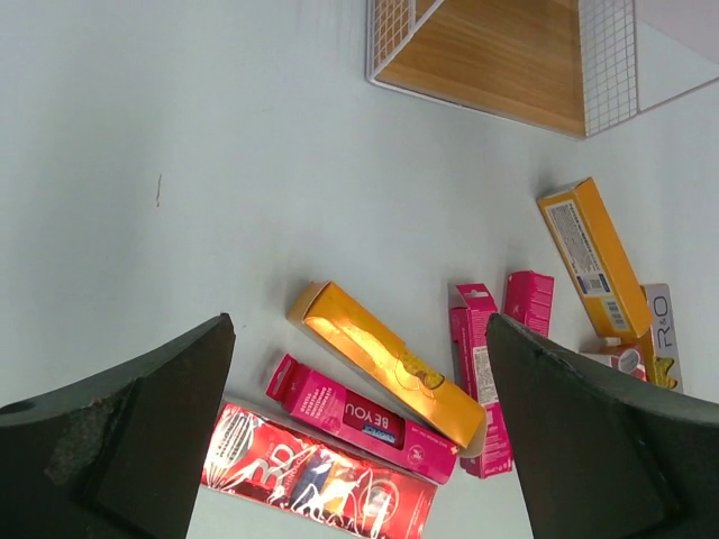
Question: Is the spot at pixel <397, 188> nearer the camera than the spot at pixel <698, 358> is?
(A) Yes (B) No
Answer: A

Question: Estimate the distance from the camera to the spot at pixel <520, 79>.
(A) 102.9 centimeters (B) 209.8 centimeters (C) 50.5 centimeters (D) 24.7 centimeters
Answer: C

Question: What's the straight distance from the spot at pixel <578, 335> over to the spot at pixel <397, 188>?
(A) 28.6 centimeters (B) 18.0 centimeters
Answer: A

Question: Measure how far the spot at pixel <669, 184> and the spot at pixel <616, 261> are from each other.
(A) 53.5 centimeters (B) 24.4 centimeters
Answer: B

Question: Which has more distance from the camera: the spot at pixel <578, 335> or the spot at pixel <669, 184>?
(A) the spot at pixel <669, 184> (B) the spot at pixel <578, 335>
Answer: A

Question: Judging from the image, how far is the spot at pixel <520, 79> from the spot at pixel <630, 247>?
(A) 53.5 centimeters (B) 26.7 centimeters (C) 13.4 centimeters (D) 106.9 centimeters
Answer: B

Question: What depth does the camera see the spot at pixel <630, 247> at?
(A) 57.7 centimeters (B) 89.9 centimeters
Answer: A

